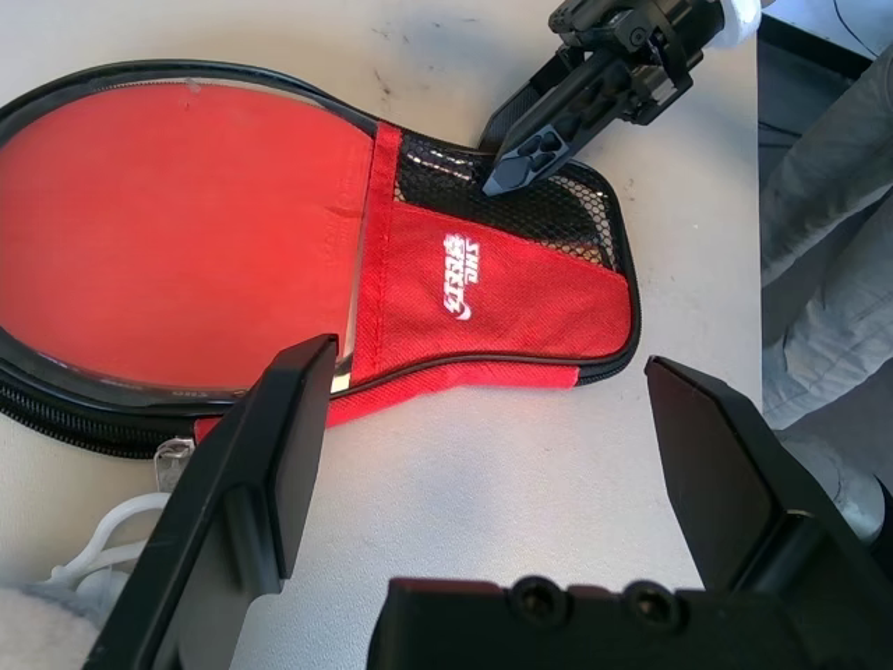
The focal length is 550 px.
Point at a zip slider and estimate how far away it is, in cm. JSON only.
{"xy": [175, 452], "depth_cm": 19.8}
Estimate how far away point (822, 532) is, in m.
0.075
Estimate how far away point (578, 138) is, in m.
0.259
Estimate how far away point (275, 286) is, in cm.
23.1
